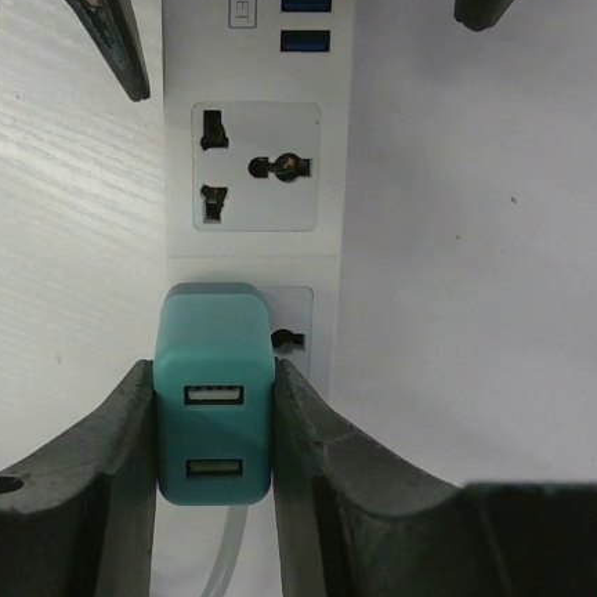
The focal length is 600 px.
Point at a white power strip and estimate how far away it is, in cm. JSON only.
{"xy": [259, 24], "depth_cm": 14.6}
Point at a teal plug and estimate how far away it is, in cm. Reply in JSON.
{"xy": [213, 350], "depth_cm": 12.4}
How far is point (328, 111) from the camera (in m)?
0.152
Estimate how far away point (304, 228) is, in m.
0.162
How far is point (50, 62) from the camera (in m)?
0.182
